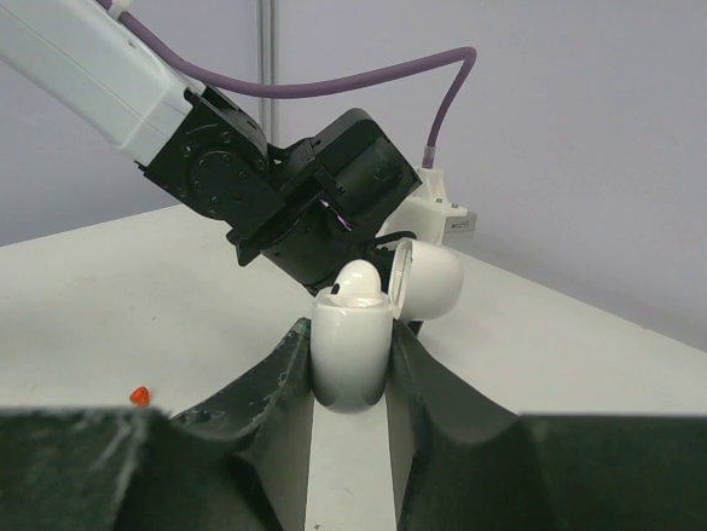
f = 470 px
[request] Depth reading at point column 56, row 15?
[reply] From the lens, point column 56, row 15 is about 0.239 m away.
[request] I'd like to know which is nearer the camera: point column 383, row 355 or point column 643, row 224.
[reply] Between point column 643, row 224 and point column 383, row 355, the nearer to the camera turns out to be point column 383, row 355.
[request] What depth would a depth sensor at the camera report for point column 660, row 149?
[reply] From where the picture was taken, point column 660, row 149 is about 0.532 m away.
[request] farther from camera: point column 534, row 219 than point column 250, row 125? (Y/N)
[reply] Y
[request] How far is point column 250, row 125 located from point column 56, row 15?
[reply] Taking depth into account, point column 250, row 125 and point column 56, row 15 are 0.118 m apart.
